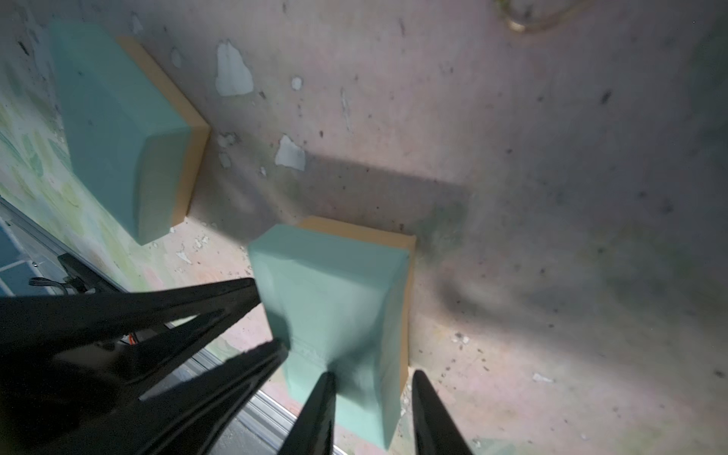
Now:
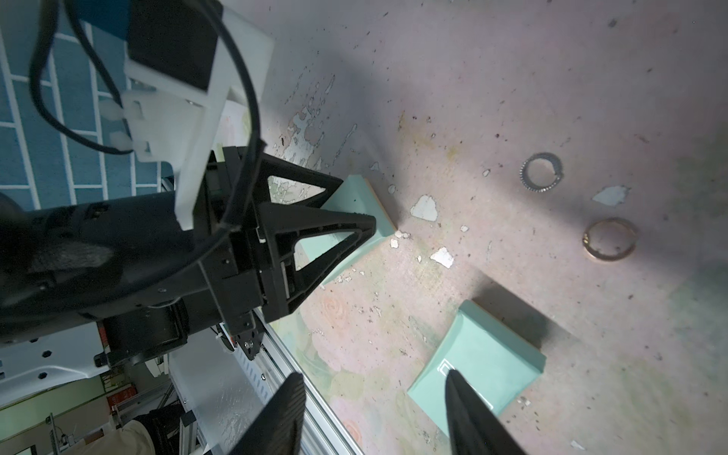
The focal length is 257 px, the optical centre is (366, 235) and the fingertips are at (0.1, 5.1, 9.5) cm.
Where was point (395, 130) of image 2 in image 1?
out of view
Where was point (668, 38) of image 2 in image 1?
out of view
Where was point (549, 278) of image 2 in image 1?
[453, 120]
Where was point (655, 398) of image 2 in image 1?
[657, 286]
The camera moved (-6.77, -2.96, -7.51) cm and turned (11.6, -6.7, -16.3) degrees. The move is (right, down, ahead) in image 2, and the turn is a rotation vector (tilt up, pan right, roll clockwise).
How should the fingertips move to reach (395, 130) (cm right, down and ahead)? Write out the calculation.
In image 1: out of view, so can't triangulate
Depth by eye ~ 19.6 cm
Right of the camera ~ 2.2 cm
Down from the camera ~ -7.5 cm
From the fingertips = (right, down, depth) - fingertips = (2.2, -7.5, 19.6) - (0.1, 5.1, 9.5) = (2.1, -12.6, 10.1) cm
Between the fingers? no
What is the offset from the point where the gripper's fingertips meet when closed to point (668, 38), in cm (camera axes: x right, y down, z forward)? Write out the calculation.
In image 1: out of view, so can't triangulate
Depth by eye ~ 11.1 cm
Right of the camera ~ 13.0 cm
Down from the camera ~ -8.0 cm
From the fingertips = (right, down, depth) - fingertips = (13.0, -8.0, 11.1) - (0.1, 5.1, 9.5) = (12.9, -13.1, 1.6) cm
Between the fingers? no
